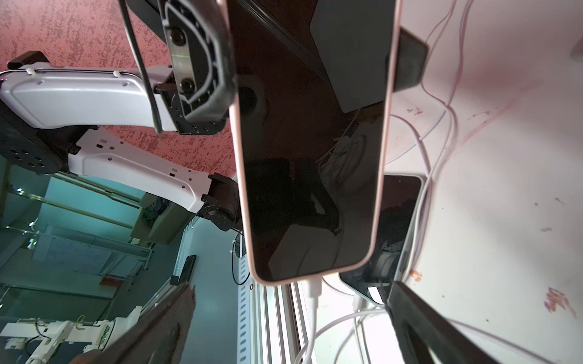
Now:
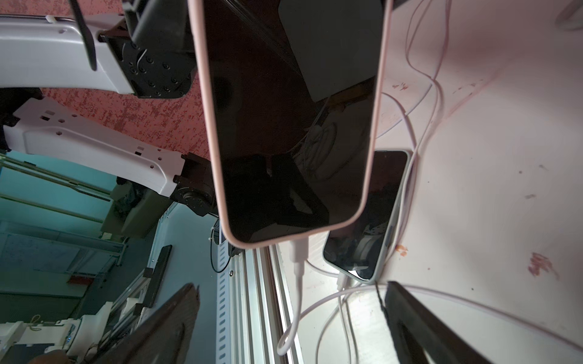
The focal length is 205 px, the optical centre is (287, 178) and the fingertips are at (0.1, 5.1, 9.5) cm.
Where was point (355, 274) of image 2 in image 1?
[371, 295]
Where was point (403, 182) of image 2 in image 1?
[417, 207]
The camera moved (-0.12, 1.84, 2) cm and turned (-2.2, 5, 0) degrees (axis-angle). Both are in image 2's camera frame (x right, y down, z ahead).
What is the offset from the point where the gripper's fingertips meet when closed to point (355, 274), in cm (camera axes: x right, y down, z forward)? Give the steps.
In image 1: (371, 295)
Lens distortion: small
Without the rotation = (371, 295) rotated by (2.2, -5, 0) degrees = (349, 281)
Shift in y = 281 - 274 = 7 px, too small to triangulate
Depth by eye: about 21.9 cm
Right of the camera: about 7.2 cm
Down from the camera: about 9.6 cm
Offset = (right, down, depth) - fingertips = (7.2, 9.6, 21.9) - (0.1, 5.1, 9.5) = (7.1, 4.5, 12.4) cm
If I closed now, would that point be between the fingertips? no
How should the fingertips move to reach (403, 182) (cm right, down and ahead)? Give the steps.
In image 1: (417, 207)
Lens distortion: small, but non-square pixels can throw off triangulation
Depth by eye: about 22.4 cm
Right of the camera = (x - centre x) * depth / focal length = (403 - 287) * 22.4 / 205 = 12.7 cm
Down from the camera = (y - centre y) * depth / focal length = (182 - 178) * 22.4 / 205 = 0.4 cm
Offset = (right, down, depth) - fingertips = (12.7, 0.4, 22.4) - (0.1, 5.1, 9.5) = (12.6, -4.7, 12.9) cm
If I closed now, would that point be between the fingertips? no
